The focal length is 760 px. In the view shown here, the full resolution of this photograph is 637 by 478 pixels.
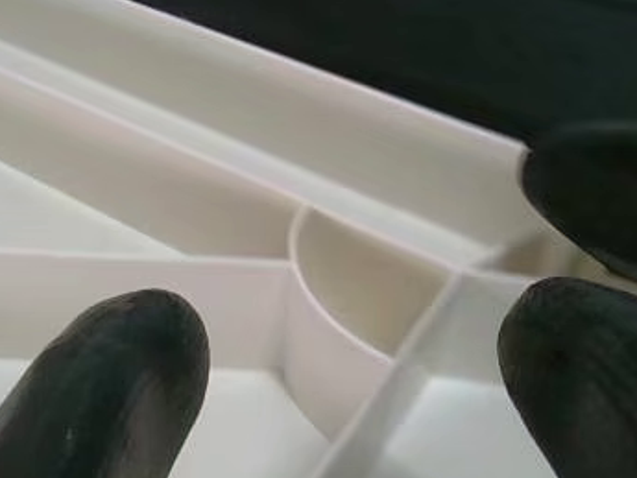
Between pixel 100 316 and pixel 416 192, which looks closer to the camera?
pixel 100 316

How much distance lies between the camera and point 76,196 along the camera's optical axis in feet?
0.627

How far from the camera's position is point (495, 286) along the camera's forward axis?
15.0 centimetres

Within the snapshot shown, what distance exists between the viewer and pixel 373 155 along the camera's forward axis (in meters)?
0.171

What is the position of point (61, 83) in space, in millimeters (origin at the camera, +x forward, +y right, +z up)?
(202, -69, 42)

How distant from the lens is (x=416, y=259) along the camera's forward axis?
6.21 inches

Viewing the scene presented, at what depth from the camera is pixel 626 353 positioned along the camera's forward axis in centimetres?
7.4

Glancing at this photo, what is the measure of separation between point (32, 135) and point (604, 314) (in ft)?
0.513

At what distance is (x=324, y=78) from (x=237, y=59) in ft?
0.078

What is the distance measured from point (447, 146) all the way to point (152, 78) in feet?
0.262

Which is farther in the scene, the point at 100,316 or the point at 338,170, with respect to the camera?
the point at 338,170

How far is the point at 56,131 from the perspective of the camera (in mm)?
188

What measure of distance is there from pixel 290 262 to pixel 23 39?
0.370 ft

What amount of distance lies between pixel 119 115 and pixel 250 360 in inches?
3.07

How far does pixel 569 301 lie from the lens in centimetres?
8.7

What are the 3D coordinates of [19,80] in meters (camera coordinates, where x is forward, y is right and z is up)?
(0.188, -0.076, 0.040)

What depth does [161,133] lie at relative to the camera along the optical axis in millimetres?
187

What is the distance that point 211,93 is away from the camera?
18.7cm

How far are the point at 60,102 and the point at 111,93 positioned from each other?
0.061 feet

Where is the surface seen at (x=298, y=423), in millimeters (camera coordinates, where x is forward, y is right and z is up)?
(147, -4, -37)
